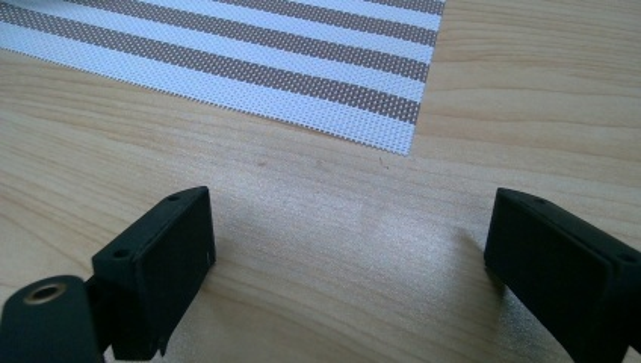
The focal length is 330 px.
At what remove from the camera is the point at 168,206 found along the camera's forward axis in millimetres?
74

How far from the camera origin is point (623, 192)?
112 millimetres

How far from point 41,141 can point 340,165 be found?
113mm

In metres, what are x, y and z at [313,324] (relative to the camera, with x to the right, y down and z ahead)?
(-0.002, 0.041, 0.093)

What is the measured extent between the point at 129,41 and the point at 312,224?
12.2 cm

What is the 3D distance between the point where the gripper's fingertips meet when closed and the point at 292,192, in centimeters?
1.8

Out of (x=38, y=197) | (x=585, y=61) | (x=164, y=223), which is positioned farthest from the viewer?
(x=585, y=61)

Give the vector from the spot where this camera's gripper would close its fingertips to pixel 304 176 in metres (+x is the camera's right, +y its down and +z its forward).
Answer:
(-0.014, -0.008, 0.003)

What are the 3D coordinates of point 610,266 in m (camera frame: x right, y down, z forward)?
(0.049, 0.014, 0.055)

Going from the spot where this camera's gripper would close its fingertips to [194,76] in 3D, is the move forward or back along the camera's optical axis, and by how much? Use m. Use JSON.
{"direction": "forward", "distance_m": 0.026}

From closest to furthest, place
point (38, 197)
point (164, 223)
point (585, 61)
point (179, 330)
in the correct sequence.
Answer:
point (164, 223) < point (179, 330) < point (38, 197) < point (585, 61)

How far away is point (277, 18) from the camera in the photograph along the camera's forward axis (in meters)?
0.15

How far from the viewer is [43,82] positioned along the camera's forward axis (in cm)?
13.7

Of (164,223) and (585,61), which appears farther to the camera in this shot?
(585,61)

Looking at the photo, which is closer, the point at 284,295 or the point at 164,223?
the point at 164,223

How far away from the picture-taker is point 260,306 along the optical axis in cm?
9.5

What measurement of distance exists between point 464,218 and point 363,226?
0.110 ft

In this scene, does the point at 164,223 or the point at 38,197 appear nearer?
the point at 164,223

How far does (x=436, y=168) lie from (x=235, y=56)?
0.317 ft

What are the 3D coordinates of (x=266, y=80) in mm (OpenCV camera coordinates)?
(-22, -42, 136)

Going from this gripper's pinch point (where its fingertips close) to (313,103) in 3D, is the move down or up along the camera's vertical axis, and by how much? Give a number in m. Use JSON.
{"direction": "up", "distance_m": 0.037}

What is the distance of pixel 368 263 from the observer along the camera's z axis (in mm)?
101

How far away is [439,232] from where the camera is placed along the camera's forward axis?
105 mm

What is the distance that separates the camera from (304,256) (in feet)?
0.34

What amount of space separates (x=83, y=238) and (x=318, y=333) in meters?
0.08

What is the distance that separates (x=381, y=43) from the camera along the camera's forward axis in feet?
0.48

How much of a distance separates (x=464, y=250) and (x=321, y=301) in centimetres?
4.8
